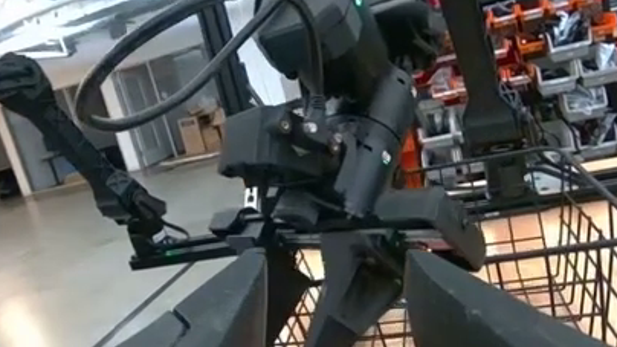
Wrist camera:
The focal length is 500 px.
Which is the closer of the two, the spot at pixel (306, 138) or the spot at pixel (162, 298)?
the spot at pixel (306, 138)
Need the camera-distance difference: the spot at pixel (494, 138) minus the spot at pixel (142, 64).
roughly -406.0 centimeters
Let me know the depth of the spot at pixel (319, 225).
roughly 28.4 centimeters
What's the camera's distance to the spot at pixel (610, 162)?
roughly 73.6 centimeters
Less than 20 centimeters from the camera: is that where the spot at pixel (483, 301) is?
yes
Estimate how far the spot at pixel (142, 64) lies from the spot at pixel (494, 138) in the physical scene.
roughly 457.2 centimeters
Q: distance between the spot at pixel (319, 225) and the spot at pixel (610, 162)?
roughly 62.7 centimeters
